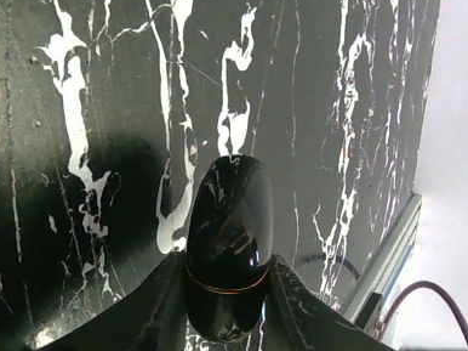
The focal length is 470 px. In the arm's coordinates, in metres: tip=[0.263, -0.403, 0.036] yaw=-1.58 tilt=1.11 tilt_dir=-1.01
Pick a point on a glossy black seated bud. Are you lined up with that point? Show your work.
Glossy black seated bud: at (232, 220)
Spot straight below the gripper: (163, 244)
Offset right in the image ≈ -0.012 m (as if seen from straight overhead; perspective puts the point's pixel right of the landing spot)
Offset up in the image ≈ 0.021 m
Image right, in the arm's axes = (cos(yaw), sin(yaw)) = (cos(-1.58), sin(-1.58)) = (-0.009, -1.000)
Image up, in the arm's axes = (-sin(yaw), cos(yaw)) = (1.000, -0.009)
Move = offset right · image right + offset up · image up = -0.012 · (-0.009, -1.000) + 0.021 · (1.000, -0.009) = (0.021, 0.012) m
New position = tip + move = (0.263, -0.403) + (0.021, 0.012) = (0.284, -0.391) m
Distance to move = √(0.021² + 0.012²) = 0.024 m
Lined up (within 0.02 m)? 0.024 ≥ 0.02, so no
